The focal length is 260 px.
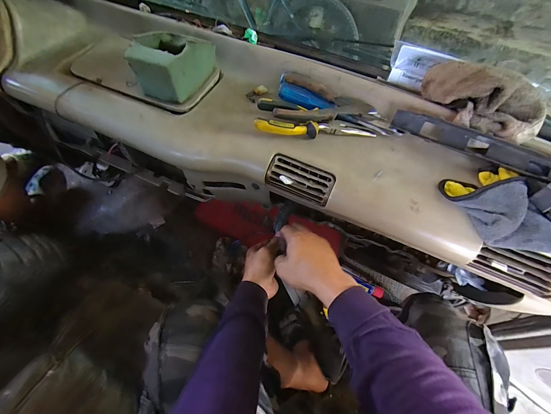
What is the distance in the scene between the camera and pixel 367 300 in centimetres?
34.3

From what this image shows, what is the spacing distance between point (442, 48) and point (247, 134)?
1779 mm

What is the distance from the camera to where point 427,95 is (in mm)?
431

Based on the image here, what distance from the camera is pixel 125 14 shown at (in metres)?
0.59

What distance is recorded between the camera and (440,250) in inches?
15.24

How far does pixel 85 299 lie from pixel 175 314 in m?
0.29

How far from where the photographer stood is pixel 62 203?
3.446ft

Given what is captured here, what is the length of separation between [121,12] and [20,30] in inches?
7.66

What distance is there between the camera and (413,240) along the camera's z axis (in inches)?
15.55

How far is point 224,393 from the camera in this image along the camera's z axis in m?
0.34

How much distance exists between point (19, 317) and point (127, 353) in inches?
9.89

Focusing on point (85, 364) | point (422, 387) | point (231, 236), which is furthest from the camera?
point (231, 236)

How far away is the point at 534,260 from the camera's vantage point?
35.8 cm

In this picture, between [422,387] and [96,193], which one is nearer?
[422,387]

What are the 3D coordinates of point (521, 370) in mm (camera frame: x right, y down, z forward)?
(676, 448, 721)

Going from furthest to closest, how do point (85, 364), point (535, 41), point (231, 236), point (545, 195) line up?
point (535, 41)
point (231, 236)
point (85, 364)
point (545, 195)

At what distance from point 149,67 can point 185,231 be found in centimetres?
62.2

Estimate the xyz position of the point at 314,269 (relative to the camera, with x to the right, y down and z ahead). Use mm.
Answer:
(57, 90, 381)

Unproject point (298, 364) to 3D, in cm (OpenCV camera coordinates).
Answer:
(5.4, 36.5, 61.0)

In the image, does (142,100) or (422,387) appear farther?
(142,100)

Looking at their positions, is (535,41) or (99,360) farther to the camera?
(535,41)

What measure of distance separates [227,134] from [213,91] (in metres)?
0.11

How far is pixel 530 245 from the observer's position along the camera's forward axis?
0.34m
